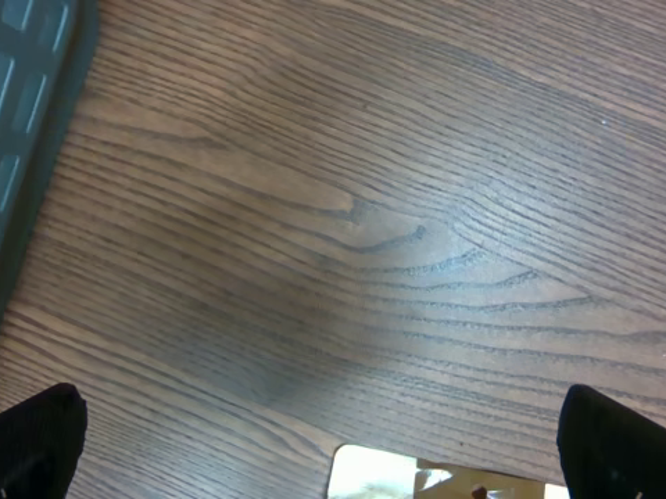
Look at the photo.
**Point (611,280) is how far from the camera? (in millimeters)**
The distance between the lens and point (611,280) is 238 mm.

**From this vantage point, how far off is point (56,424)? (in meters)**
Seen from the camera, point (56,424) lies at a depth of 0.082 m.

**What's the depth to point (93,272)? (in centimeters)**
The camera sees point (93,272) at a depth of 24.0 cm.

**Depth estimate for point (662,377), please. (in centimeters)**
The estimated depth of point (662,377) from the camera is 24.0 cm.

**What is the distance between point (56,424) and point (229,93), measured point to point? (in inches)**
The vector from point (56,424) to point (229,93) has a length of 7.5 in.

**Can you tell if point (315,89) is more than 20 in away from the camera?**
Nope

